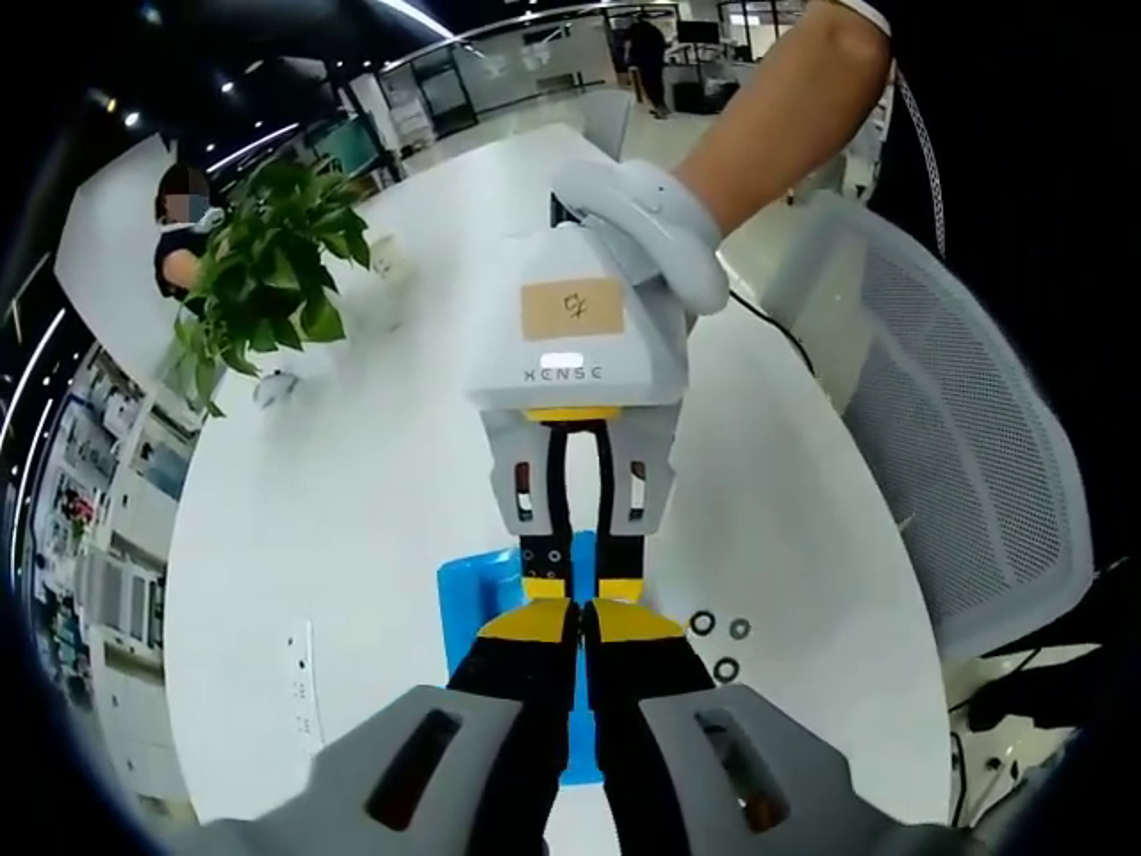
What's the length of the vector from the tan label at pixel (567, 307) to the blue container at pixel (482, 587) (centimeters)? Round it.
26
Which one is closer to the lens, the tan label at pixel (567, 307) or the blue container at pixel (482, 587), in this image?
tan label
